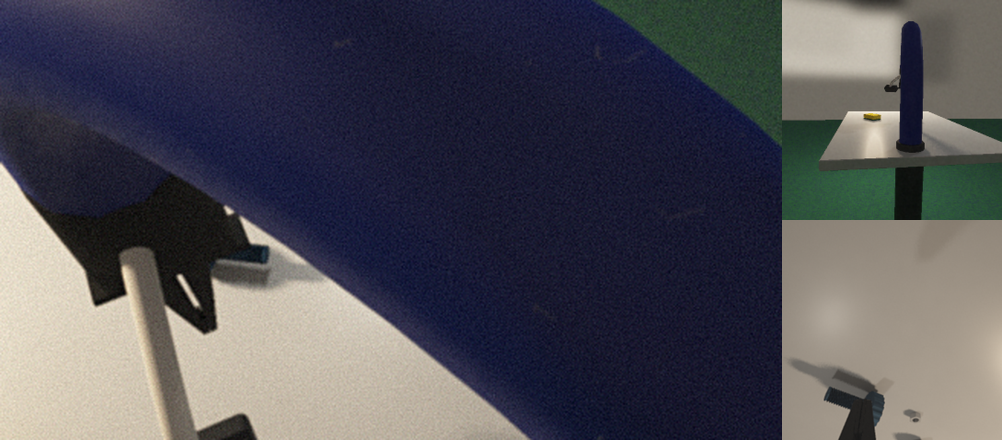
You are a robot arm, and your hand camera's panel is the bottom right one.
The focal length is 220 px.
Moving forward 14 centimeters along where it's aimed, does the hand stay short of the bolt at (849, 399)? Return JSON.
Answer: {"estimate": false}
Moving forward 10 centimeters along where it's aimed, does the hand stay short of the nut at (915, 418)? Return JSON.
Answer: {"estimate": false}
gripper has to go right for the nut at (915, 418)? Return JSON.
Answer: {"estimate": true}
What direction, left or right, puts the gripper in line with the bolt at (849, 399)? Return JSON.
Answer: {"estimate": "left"}
